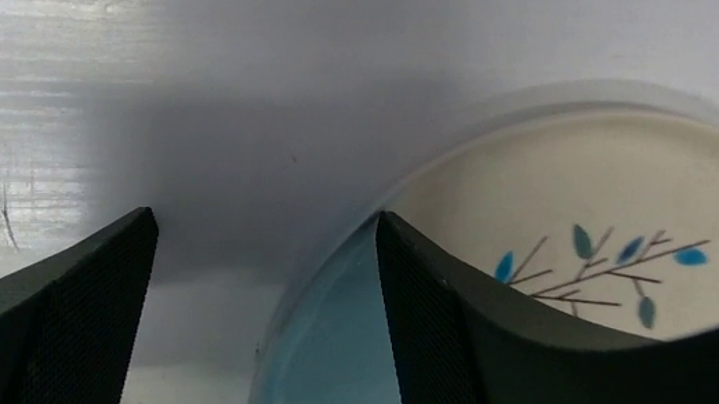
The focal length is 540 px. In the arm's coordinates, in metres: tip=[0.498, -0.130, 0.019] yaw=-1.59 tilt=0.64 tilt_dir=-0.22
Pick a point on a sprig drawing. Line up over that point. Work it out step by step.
Sprig drawing: at (639, 251)
Going straight down, the gripper lands at: (259, 209)
Error right in the picture ≈ 0.126 m
Error up in the picture ≈ -0.021 m
Picture right, in the arm's axes = (cos(yaw), sin(yaw)) = (cos(-1.59), sin(-1.59)) = (-0.019, -1.000)
Picture up, in the arm's axes = (-sin(yaw), cos(yaw)) = (1.000, -0.019)
Move = error right × picture right + error up × picture up = 0.126 × (-0.019, -1.000) + (-0.021) × (1.000, -0.019) = (-0.023, -0.126) m
Goal = tip + move = (0.498, -0.130) + (-0.023, -0.126) = (0.475, -0.256) m
Length of the move = √((-0.023)² + (-0.126)²) = 0.128 m
Lined up before the move (within 0.02 m)? 0.128 ≥ 0.02, so no
